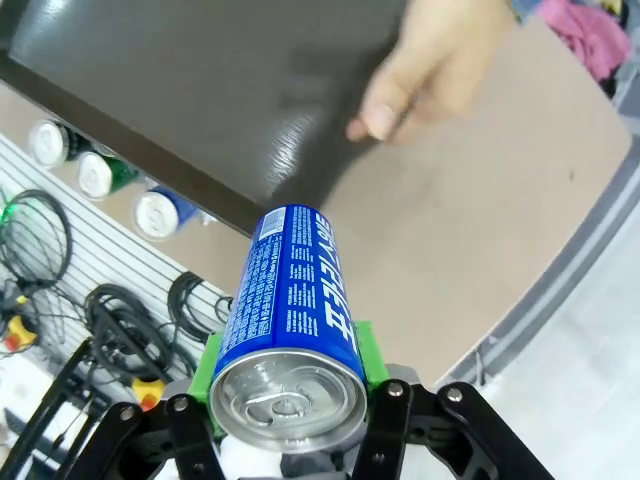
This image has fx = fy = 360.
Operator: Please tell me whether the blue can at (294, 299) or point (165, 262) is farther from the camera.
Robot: Point (165, 262)
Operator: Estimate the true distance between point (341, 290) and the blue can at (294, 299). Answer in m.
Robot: 0.032 metres
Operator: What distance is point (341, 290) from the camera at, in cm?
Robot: 14.9 centimetres
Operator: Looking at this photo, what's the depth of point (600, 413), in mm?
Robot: 961 millimetres
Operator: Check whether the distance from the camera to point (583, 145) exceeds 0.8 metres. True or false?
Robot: False
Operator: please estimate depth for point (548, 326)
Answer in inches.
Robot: 61.7 inches
